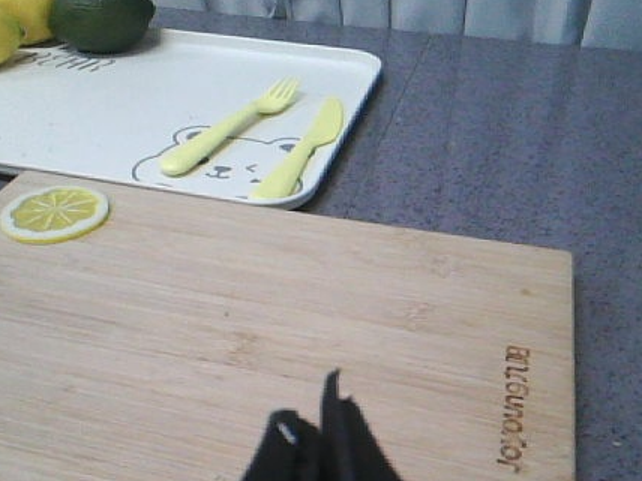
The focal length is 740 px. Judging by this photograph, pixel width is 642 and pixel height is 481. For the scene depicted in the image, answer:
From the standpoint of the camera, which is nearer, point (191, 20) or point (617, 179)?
point (617, 179)

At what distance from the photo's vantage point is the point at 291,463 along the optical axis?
0.304 ft

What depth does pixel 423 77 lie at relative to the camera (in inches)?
24.83

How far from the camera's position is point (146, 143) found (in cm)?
51.8

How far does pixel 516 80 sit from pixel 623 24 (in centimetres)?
13.6

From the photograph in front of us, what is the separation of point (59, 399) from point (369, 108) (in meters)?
0.36

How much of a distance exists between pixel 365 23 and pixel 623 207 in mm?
372

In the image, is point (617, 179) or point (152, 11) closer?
point (617, 179)

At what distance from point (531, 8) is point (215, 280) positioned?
48.9 centimetres

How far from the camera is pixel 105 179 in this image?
450mm

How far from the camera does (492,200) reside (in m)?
0.47

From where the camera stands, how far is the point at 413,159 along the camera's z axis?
50.9cm

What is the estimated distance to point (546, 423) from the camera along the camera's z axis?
0.29 meters

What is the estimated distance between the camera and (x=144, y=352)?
1.060 ft

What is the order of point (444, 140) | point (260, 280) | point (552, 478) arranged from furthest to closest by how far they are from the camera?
1. point (444, 140)
2. point (260, 280)
3. point (552, 478)

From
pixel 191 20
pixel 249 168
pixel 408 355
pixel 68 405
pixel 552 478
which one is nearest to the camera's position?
pixel 552 478

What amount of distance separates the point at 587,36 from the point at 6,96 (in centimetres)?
50.9

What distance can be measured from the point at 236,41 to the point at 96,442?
463 mm

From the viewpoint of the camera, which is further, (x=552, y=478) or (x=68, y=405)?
(x=68, y=405)

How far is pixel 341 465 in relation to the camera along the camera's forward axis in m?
0.09

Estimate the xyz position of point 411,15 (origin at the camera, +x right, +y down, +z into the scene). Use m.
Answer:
(0.088, -0.219, 0.731)

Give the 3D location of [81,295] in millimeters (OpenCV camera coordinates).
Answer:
(-116, 27, 355)

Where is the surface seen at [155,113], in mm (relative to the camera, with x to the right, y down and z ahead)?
(-125, -96, 557)
